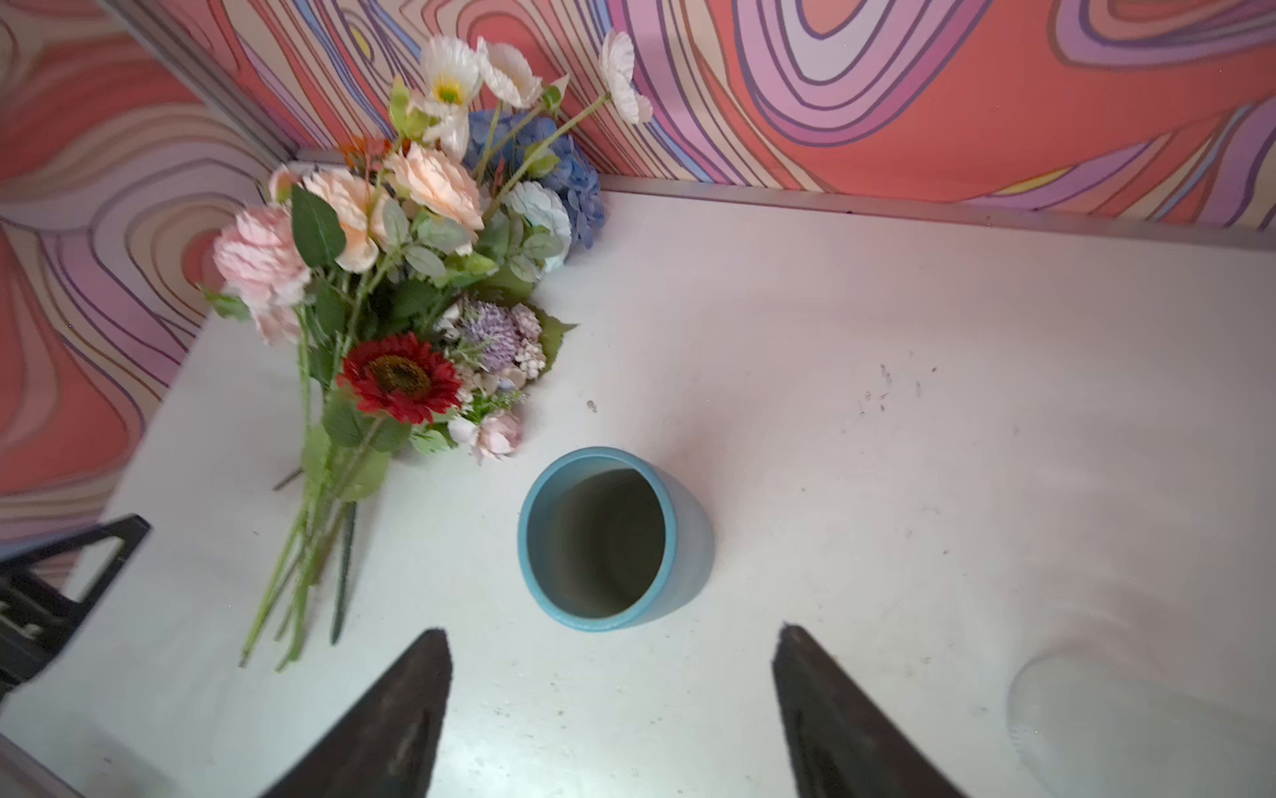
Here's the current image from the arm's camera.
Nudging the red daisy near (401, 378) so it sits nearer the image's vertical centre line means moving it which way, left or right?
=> right
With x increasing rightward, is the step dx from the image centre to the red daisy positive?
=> no
